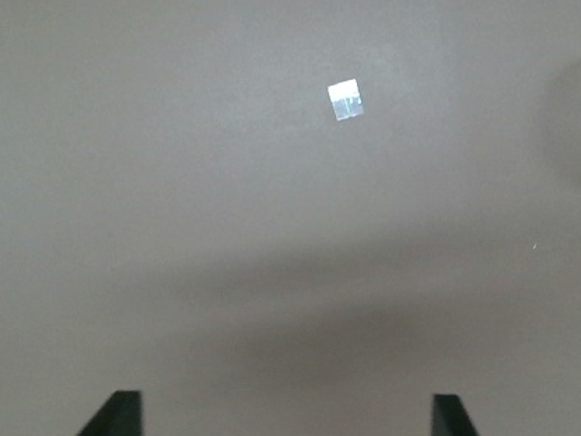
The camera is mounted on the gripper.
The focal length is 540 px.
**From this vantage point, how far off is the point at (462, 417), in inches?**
Somewhere near 5.3 inches.

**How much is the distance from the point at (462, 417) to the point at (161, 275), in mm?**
~391 millimeters

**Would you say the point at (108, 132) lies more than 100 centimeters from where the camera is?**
No.

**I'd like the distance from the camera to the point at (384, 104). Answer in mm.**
458 millimeters or so.

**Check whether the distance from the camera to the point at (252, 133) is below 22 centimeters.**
No.

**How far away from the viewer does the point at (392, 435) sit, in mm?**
It's about 497 millimeters away.

